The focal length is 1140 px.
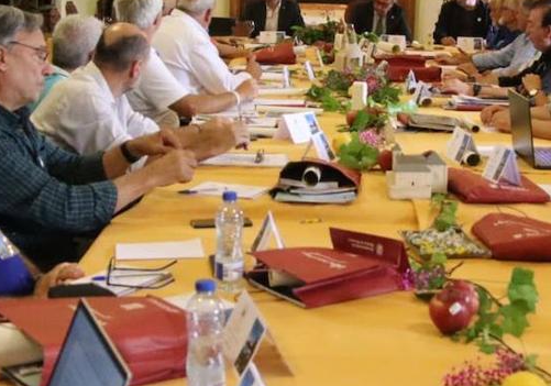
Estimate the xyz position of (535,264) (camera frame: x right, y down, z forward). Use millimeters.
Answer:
(638, 176, 2788)

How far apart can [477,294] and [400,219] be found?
3.25ft

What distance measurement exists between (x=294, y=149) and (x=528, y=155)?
90 cm

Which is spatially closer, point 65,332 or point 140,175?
point 65,332

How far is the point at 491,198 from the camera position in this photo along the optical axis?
346 centimetres

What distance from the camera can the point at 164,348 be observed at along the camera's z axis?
2.00 meters

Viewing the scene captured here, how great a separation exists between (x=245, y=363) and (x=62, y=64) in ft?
10.8

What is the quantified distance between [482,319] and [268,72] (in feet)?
17.3

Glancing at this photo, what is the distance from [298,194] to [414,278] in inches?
39.3

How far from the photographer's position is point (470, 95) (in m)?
6.22

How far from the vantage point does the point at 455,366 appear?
2.06 metres

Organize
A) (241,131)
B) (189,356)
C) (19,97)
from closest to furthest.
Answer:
1. (189,356)
2. (19,97)
3. (241,131)

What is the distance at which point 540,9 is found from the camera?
6.78 meters

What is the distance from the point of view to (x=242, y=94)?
566 centimetres

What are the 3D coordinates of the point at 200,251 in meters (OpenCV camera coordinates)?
(-0.18, 0.14, 2.85)

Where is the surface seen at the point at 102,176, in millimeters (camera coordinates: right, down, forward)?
(-571, -57, 3819)

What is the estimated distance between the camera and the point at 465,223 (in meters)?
3.21

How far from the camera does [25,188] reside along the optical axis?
10.5ft

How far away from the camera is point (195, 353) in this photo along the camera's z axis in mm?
1899

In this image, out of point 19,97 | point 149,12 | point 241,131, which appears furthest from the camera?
point 149,12

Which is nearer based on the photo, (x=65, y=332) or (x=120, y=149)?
(x=65, y=332)

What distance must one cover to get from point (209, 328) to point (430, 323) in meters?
0.47
